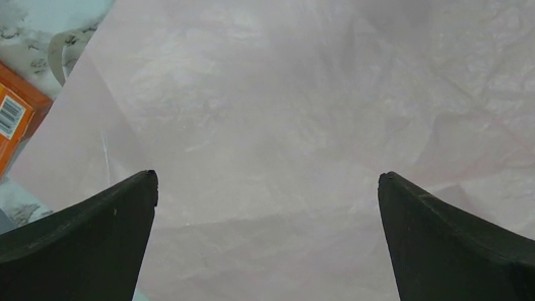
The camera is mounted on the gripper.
**Question:** Sideways adjustment for the orange box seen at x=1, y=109?
A. right: 8 in
B. left: 8 in
**Answer:** B

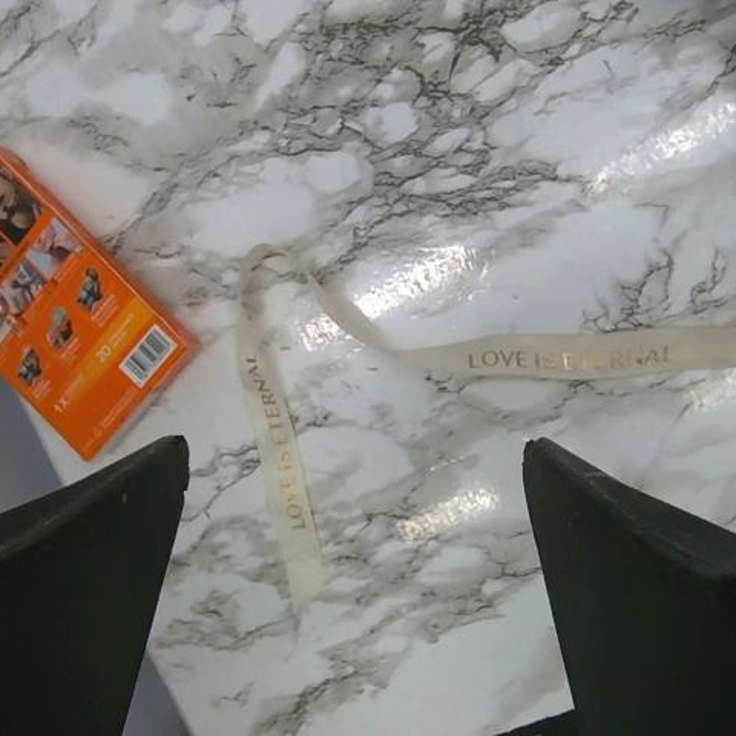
**Question:** Sideways adjustment for the orange box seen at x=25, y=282?
A. left: 8 in
B. right: 8 in
**Answer:** A

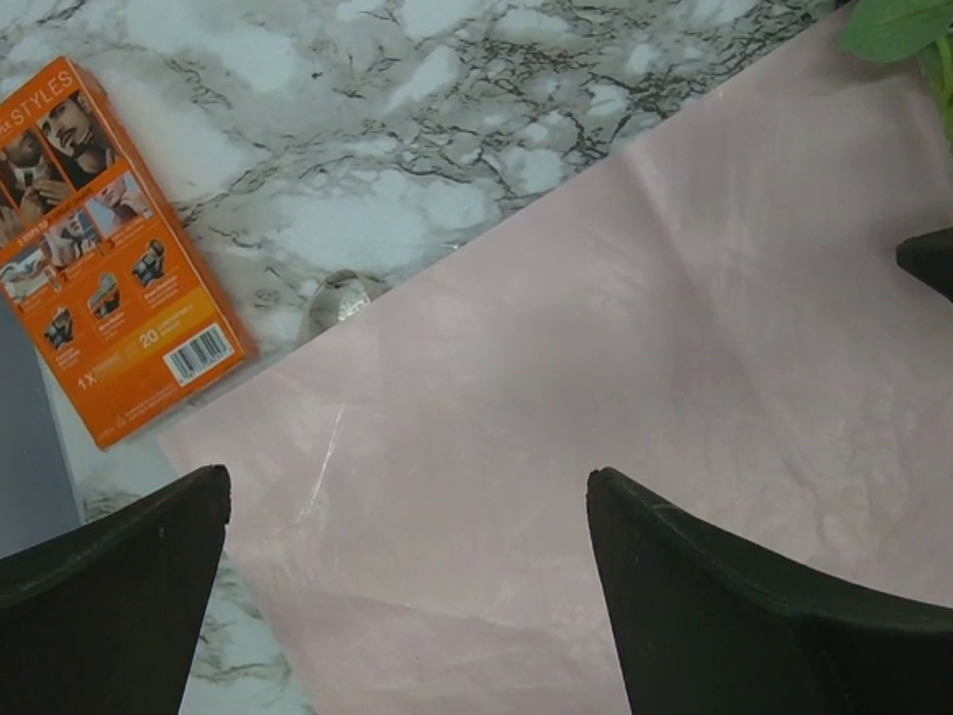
**Question:** Sideways adjustment for the orange box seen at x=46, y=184?
A. left: 7 in
B. right: 7 in
**Answer:** A

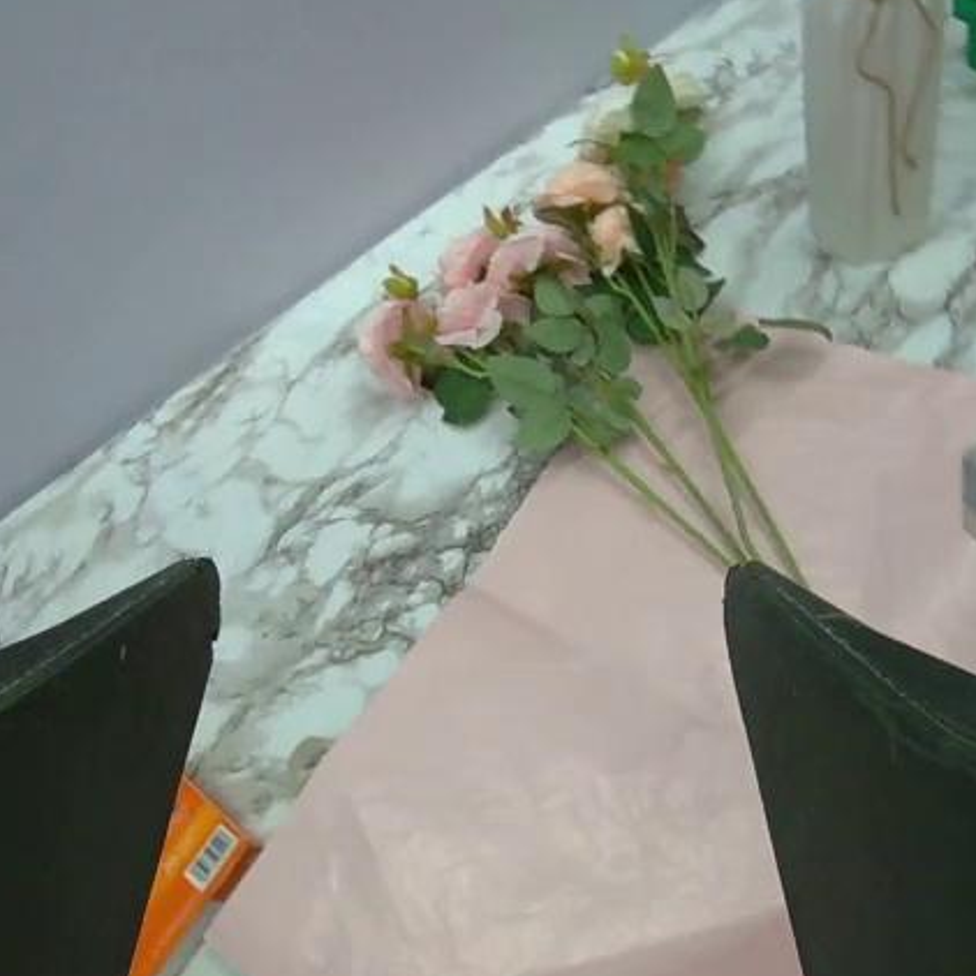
**Question:** Sideways adjustment for the pink paper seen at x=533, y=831?
A. right: 1 in
B. left: 1 in
**Answer:** A

